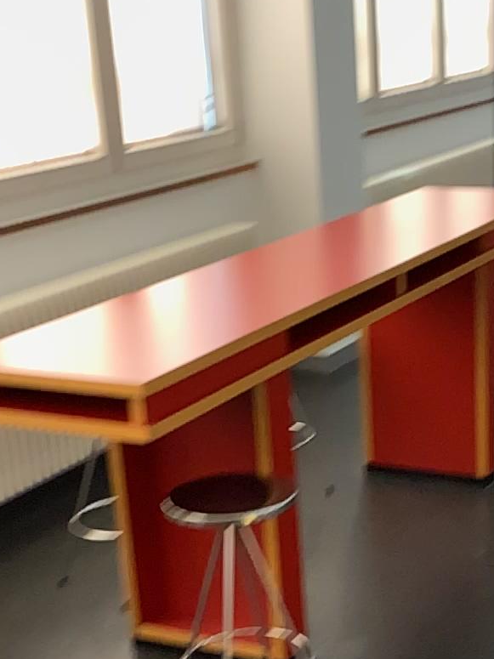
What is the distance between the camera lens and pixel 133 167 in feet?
16.8

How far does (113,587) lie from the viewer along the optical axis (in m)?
3.82

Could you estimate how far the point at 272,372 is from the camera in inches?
125

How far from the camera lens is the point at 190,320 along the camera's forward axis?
3077 mm

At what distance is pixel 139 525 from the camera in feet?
11.0

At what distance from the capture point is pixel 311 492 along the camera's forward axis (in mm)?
4442

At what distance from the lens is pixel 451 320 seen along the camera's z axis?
4.39 m

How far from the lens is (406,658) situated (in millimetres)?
3277
